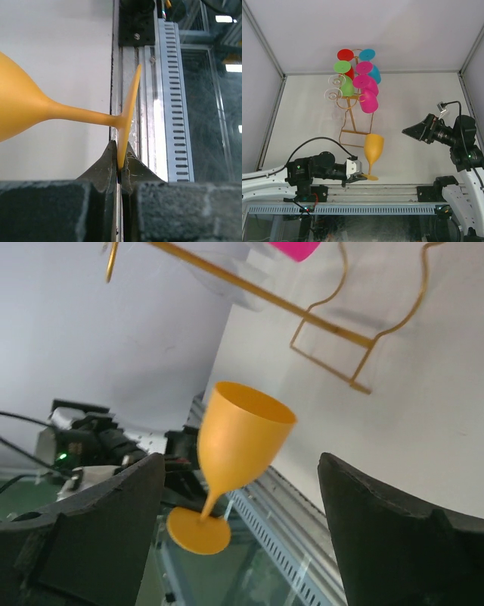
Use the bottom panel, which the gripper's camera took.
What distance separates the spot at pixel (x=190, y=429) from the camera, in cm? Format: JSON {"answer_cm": 60.3}
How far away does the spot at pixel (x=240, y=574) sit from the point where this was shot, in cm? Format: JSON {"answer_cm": 57.7}
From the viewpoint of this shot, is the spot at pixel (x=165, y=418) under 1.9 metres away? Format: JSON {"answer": true}
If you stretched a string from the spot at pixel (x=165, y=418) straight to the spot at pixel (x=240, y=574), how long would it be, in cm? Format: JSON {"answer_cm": 52.0}
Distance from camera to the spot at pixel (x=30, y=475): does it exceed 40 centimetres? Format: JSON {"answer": true}
